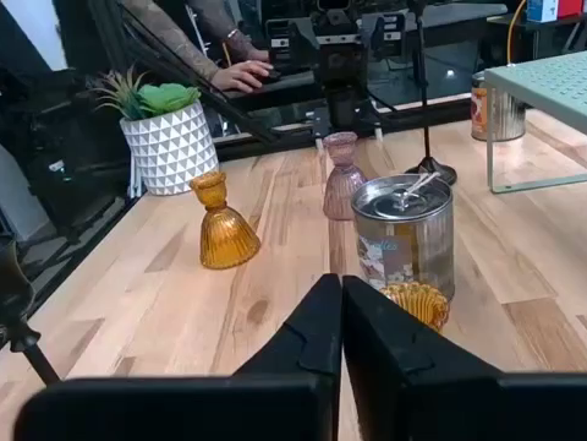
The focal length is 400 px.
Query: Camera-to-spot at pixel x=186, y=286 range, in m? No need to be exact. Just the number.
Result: 0.42
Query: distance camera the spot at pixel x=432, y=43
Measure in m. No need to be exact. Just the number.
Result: 1.01
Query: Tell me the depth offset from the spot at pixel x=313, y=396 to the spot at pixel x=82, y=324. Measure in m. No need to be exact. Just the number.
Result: 0.36
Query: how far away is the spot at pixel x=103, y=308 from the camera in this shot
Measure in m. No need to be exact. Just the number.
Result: 0.42
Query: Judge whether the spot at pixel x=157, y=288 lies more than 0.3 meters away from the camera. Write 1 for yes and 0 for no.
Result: 1
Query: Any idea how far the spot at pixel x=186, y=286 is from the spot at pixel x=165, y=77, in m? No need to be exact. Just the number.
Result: 0.45
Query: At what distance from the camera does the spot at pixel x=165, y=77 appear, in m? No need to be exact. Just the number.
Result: 0.71
